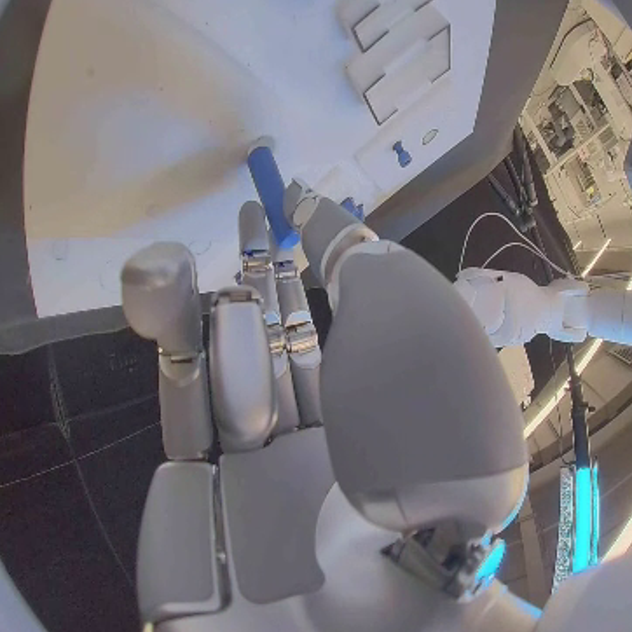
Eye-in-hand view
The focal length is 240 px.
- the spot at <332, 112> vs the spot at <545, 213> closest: The spot at <332, 112>
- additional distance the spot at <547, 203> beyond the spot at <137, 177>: 32.2 inches
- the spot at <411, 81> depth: 4.5 inches
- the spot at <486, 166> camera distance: 17.9 inches
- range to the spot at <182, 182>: 5.2 inches
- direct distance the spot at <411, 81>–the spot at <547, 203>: 64.6 inches
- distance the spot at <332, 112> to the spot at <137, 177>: 5.3 inches
